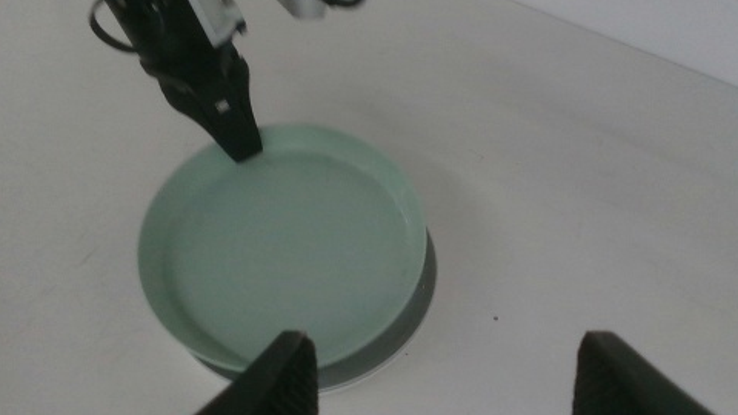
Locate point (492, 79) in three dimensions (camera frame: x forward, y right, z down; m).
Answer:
(0.627, 0.113, -0.117)

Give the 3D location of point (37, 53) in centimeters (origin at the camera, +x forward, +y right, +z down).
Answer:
(68.7, -31.5, -14.8)

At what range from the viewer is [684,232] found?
0.519 meters

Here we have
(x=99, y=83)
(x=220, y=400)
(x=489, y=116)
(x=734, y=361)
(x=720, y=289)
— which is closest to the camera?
(x=220, y=400)

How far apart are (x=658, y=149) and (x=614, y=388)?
1.710ft

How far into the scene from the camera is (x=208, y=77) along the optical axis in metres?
0.444

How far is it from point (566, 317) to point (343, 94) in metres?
0.280

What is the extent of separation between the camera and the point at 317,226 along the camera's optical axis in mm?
511

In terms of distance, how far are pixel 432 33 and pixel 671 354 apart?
36.7 cm

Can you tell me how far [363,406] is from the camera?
456 millimetres

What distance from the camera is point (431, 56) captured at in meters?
0.649

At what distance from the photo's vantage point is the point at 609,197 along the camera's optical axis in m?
0.542

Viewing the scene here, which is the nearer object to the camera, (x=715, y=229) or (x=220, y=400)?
(x=220, y=400)

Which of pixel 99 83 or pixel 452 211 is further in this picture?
pixel 99 83

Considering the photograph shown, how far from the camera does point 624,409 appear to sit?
0.303ft

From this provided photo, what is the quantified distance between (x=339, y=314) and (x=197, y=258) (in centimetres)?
11.0

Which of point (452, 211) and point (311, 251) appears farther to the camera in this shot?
point (452, 211)

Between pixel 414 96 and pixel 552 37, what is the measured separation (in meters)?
0.154

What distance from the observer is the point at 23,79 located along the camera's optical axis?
26.17 inches

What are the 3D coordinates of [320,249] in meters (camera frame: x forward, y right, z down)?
(0.506, -0.035, 0.030)

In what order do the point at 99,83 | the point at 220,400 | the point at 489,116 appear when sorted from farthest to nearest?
the point at 99,83 > the point at 489,116 > the point at 220,400

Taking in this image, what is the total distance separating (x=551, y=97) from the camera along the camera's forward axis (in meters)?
0.609

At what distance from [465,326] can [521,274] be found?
61 mm
